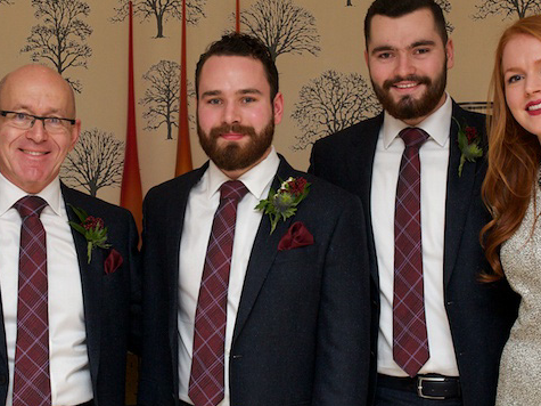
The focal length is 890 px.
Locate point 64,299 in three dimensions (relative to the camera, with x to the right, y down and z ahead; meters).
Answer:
(-0.52, 0.24, 2.23)

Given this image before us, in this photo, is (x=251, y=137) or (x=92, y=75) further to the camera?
(x=92, y=75)

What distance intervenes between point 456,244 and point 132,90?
5.48 ft

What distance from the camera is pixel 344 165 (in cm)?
257

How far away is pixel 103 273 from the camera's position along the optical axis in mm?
2313

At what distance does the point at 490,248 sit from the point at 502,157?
0.22 metres

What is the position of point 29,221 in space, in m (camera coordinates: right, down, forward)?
(-0.62, 0.05, 2.26)

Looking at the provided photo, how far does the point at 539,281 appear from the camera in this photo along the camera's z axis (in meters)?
2.02

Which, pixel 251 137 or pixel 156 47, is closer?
pixel 251 137

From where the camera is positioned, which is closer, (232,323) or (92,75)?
(232,323)

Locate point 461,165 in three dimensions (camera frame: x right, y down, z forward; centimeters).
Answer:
(50, -10, 237)

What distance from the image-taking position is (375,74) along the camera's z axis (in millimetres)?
2526

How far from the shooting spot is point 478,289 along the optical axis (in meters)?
2.26

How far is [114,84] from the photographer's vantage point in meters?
3.60

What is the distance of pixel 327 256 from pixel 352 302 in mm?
130

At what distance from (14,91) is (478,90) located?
204cm

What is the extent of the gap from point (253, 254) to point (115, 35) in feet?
5.60

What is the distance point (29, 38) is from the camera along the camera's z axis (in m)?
3.55

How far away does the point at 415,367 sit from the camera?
2266 millimetres

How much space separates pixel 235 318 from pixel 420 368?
1.62ft

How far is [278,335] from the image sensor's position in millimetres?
2184
